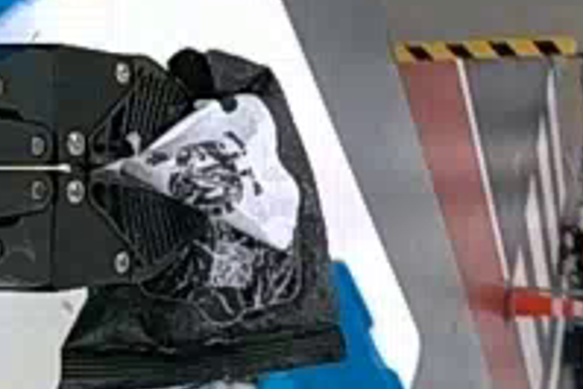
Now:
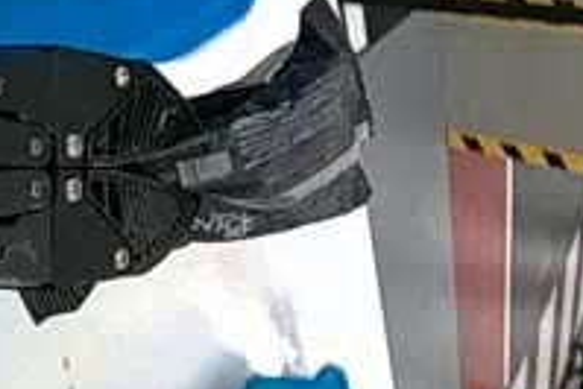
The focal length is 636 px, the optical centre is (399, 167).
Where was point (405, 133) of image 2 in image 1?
[351, 57]
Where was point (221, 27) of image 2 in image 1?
out of view
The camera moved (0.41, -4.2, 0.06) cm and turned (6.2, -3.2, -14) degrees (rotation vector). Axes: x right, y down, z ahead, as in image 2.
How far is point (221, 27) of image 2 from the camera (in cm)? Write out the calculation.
In image 1: out of view, so can't triangulate
Depth ≈ 33.4 cm
